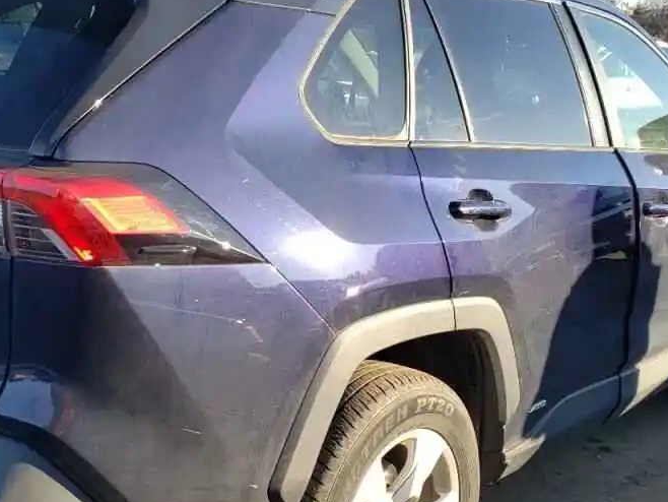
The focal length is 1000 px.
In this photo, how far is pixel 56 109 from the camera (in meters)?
2.06

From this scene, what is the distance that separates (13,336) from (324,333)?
2.31 feet

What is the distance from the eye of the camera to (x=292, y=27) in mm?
2452

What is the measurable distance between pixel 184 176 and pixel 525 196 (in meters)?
1.31

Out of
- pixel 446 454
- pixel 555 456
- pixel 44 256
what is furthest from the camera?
pixel 555 456

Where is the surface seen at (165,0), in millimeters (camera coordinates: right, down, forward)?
(-373, -556, 2213)

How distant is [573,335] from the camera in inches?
133

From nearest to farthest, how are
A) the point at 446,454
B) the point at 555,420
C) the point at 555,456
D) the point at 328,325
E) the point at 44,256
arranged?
the point at 44,256
the point at 328,325
the point at 446,454
the point at 555,420
the point at 555,456

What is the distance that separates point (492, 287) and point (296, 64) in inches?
35.1

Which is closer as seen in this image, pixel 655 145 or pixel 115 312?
pixel 115 312

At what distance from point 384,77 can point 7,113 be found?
107cm

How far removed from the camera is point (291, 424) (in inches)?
88.7

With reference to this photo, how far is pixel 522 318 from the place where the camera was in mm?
3043

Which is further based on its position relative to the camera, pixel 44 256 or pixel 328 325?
pixel 328 325

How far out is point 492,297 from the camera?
9.46ft

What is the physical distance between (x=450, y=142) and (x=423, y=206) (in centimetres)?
33

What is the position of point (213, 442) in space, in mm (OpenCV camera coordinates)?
(-257, 408, 2116)

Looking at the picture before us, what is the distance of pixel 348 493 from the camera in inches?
96.1

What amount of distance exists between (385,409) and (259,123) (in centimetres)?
77

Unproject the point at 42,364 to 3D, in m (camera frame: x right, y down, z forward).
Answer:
(-0.58, 0.22, 1.95)

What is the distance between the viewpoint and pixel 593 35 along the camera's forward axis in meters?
3.81

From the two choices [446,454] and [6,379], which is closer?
[6,379]

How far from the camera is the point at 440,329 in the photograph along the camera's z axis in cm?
268
